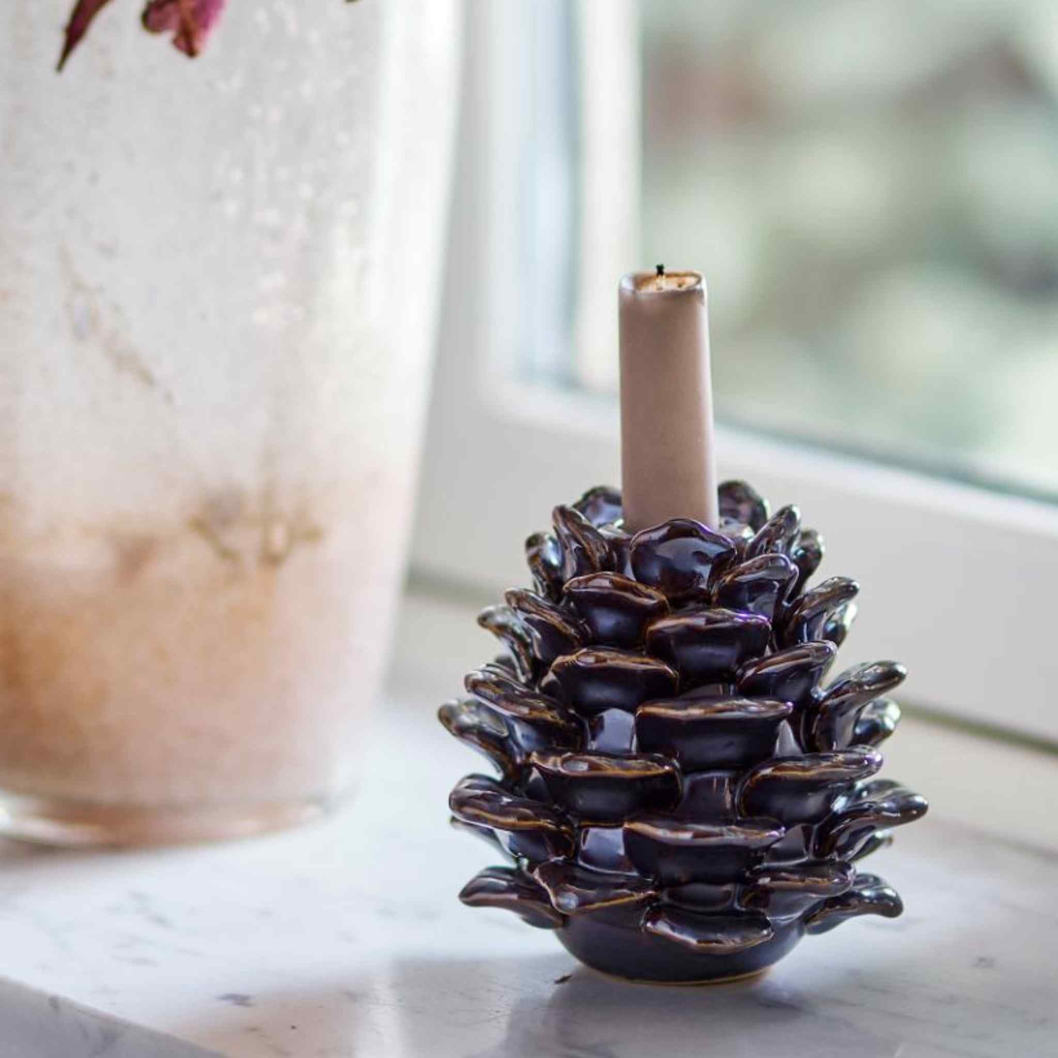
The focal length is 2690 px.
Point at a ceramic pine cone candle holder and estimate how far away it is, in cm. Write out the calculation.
Pixel: (680, 744)
Opposite edges: (612, 490), (710, 977)
Apparent span = sqrt((710 - 612)**2 + (977 - 490)**2) = 497 px
Real span ~ 11.4 cm
Depth = focal length * real span / apparent span = 2690 * 11.4 / 497 = 61.7 cm
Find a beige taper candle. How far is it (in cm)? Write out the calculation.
Pixel: (667, 400)
Opposite edges: (660, 267), (669, 516)
Apparent span = sqrt((669 - 660)**2 + (516 - 267)**2) = 249 px
Real span ~ 5.8 cm
Depth = focal length * real span / apparent span = 2690 * 5.8 / 249 = 62.7 cm
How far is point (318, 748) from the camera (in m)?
0.772
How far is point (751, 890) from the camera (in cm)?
61.5
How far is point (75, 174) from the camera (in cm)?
69.6
